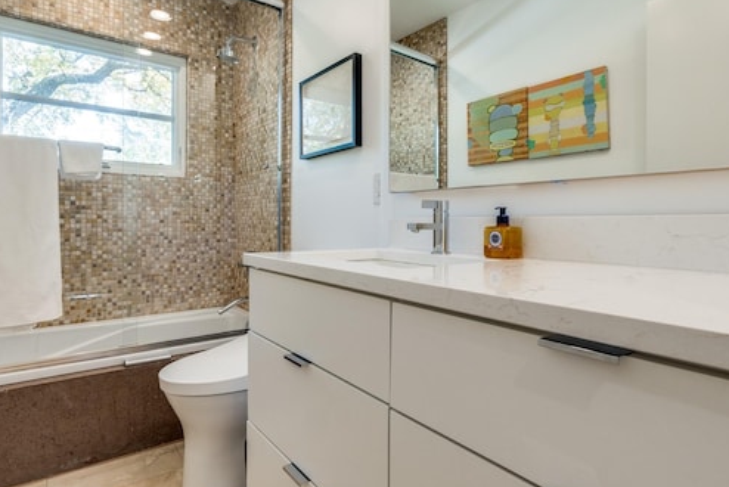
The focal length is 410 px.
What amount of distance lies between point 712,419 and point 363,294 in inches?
20.1

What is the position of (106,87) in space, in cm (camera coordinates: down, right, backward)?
(-87, -144, -219)

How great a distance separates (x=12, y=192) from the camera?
1668mm

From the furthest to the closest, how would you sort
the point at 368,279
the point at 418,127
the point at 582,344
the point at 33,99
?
the point at 33,99
the point at 418,127
the point at 368,279
the point at 582,344

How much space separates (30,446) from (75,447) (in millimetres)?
149

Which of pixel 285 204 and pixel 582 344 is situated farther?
pixel 285 204

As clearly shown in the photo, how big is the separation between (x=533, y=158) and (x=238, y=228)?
6.30 ft

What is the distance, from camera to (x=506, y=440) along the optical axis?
0.55 meters

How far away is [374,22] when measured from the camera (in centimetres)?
154

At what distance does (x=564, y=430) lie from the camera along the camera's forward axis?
50 cm

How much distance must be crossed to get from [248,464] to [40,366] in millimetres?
975

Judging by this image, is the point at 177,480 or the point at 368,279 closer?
the point at 368,279

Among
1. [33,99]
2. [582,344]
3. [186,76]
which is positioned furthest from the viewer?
[186,76]

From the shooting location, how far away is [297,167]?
2.03 metres

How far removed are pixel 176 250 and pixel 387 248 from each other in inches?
60.4

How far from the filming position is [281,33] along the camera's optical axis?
2.15m

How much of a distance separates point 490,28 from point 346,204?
0.83 meters

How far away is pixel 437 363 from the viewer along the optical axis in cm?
64

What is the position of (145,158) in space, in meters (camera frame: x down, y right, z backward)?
(-0.50, -1.28, -2.31)

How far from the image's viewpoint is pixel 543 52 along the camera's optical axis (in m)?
1.09

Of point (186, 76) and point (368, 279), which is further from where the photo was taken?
point (186, 76)

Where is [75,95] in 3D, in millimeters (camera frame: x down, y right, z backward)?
(-799, -1554, -2100)

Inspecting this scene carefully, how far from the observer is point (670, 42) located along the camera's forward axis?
86 centimetres
